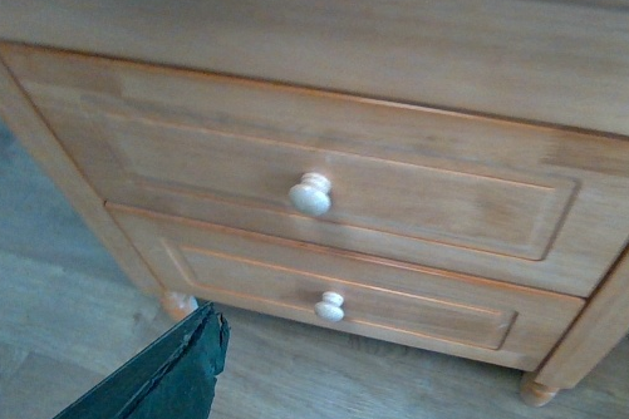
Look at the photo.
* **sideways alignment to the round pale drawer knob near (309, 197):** 4.7 cm to the left
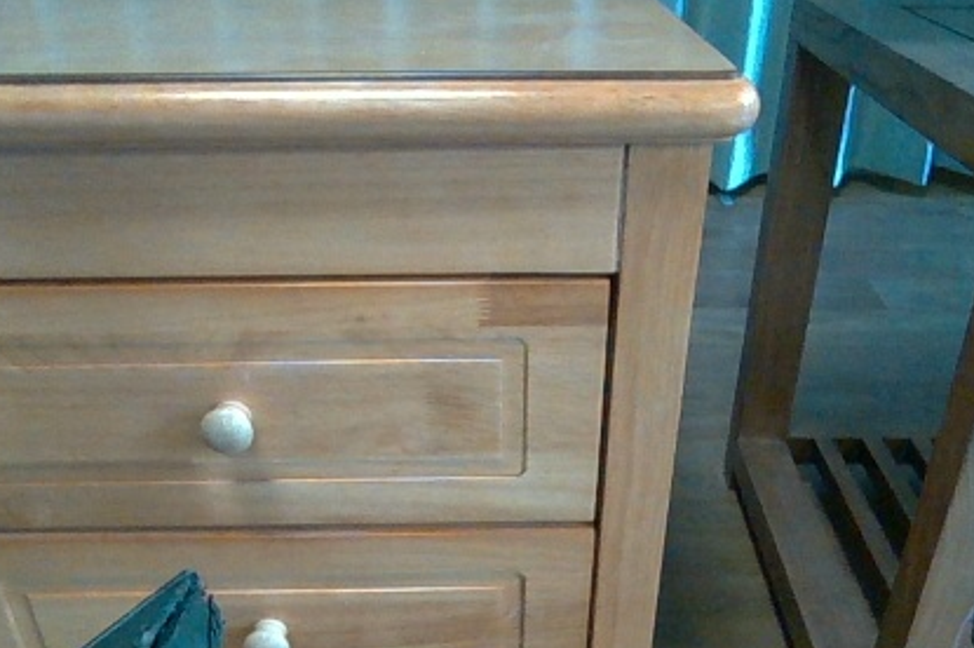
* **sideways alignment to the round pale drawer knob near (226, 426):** 13.9 cm to the left
